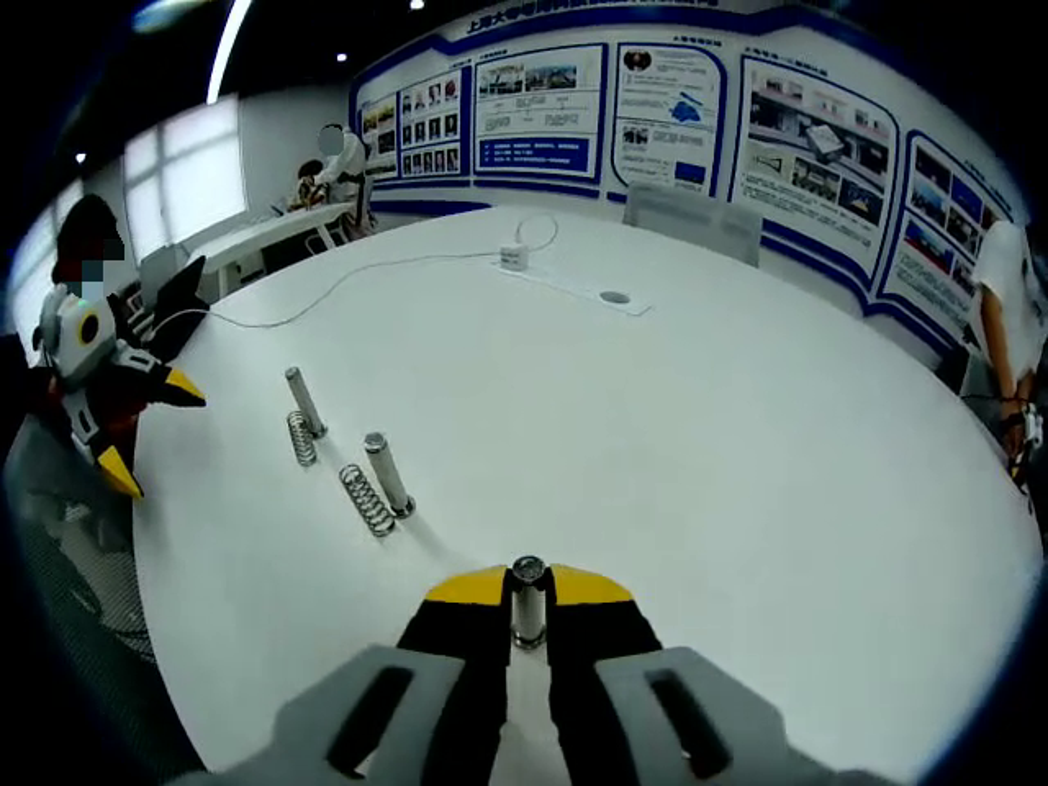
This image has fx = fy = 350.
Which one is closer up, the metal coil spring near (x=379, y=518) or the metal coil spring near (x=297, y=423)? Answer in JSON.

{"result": "metal coil spring near (x=379, y=518)"}

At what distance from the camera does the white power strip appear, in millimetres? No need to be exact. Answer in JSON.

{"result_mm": 482}

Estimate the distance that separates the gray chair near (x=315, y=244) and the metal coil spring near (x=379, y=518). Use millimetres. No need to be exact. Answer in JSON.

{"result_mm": 2423}

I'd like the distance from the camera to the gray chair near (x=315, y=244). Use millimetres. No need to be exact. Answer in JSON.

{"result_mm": 1820}

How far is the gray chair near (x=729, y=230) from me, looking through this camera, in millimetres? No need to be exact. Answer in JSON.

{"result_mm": 815}

